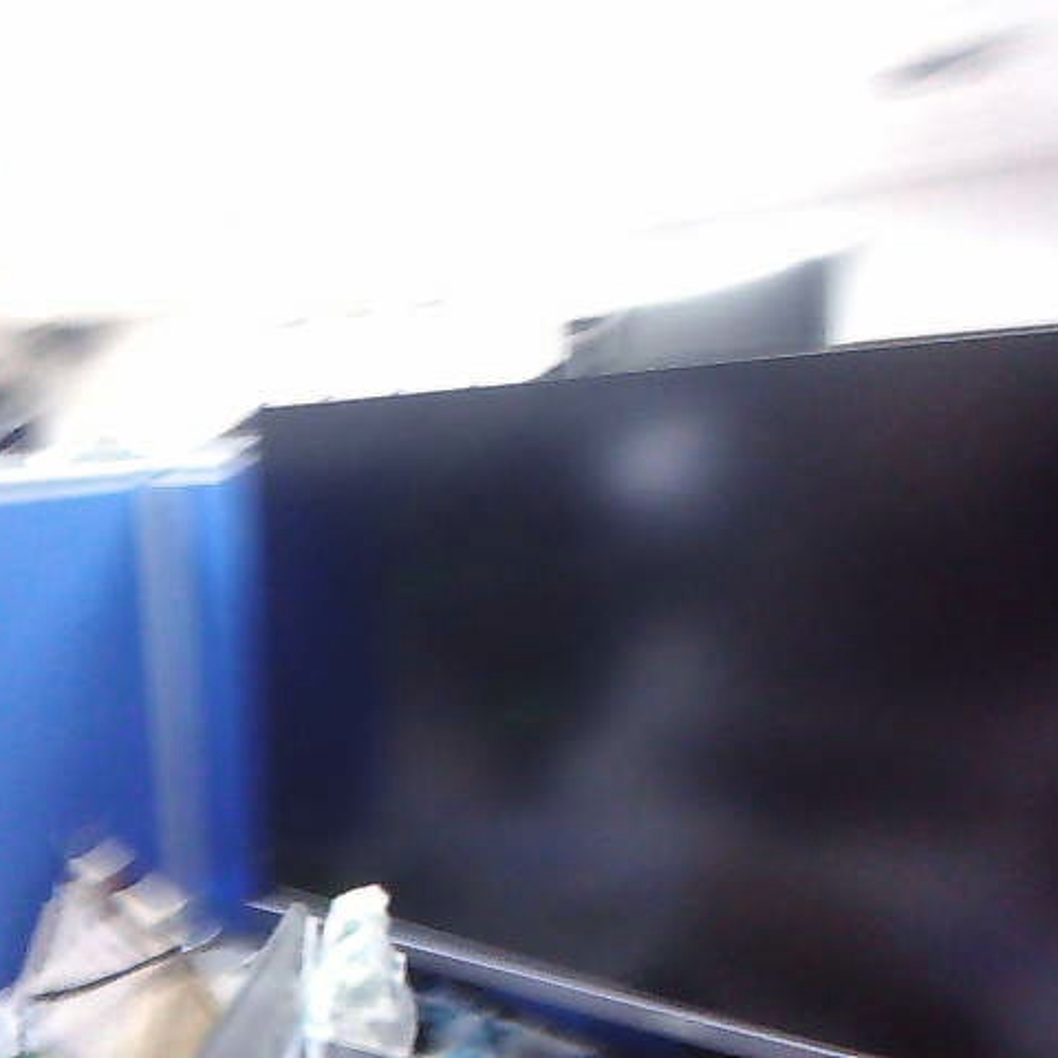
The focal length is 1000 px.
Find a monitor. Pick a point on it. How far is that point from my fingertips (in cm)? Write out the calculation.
Where the fingertips would meet: pixel (318, 915), depth ≈ 9.6 cm
Monitor: pixel (686, 686), depth ≈ 51.5 cm
Forward = object depth - fingertip depth = 51.5 - 9.6 = 41.9 cm
Right of the fingertips ≈ 15.0 cm
Down from the fingertips ≈ 4.5 cm
Distance = sqrt(forward^2 + right^2 + down^2) = sqrt(41.9^2 + 15.0^2 + 4.5^2) = 44.7 cm
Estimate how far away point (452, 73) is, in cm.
304.0
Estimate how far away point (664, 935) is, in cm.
54.4
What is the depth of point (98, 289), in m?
4.045
